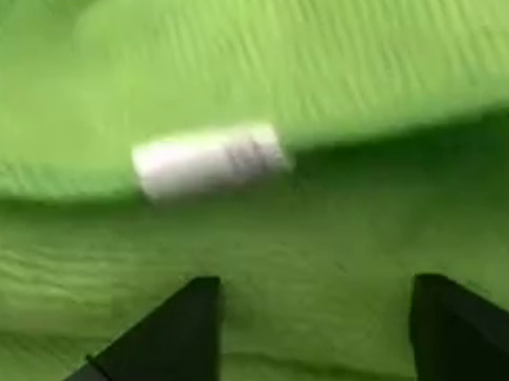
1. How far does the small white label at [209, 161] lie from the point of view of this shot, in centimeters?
9.5 cm
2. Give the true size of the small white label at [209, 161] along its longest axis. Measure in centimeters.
2.1 cm
